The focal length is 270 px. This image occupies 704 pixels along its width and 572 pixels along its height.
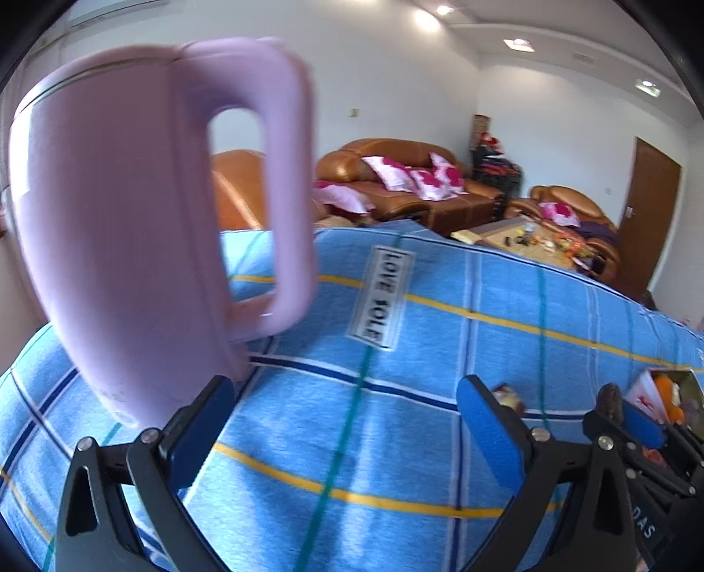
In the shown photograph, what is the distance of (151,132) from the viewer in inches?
2.76

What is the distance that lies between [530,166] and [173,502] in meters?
4.39

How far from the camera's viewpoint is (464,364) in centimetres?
18.7

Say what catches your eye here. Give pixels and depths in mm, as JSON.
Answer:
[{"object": "lilac mug", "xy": [132, 229], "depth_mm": 83}]

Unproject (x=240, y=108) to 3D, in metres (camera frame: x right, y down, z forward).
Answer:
(-0.045, -0.085, 0.089)

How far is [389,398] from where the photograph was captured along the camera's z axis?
0.560ft

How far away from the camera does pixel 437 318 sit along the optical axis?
0.678 ft

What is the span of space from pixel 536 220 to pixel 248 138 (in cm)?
295.9

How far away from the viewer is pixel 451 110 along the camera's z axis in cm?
274.7

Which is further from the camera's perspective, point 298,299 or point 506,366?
point 506,366

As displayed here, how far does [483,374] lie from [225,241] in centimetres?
30.6

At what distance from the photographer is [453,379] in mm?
180

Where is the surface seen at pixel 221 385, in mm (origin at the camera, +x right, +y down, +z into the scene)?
(-49, 34, 95)

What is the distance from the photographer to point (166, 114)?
0.233ft

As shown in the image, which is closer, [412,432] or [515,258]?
[412,432]

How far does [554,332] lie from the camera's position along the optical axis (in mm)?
195

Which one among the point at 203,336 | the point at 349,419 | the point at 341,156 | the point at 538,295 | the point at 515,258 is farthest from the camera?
the point at 341,156

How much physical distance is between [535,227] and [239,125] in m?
2.35
